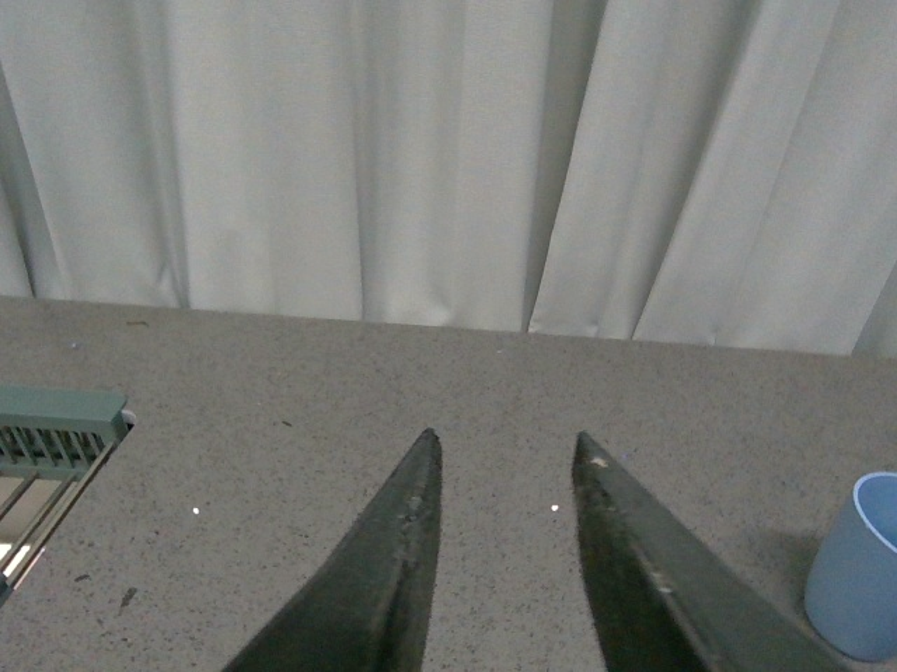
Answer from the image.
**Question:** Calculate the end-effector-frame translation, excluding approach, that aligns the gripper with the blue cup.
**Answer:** Right 234 millimetres and down 227 millimetres.

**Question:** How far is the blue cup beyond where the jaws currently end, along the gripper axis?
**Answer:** 138 millimetres.

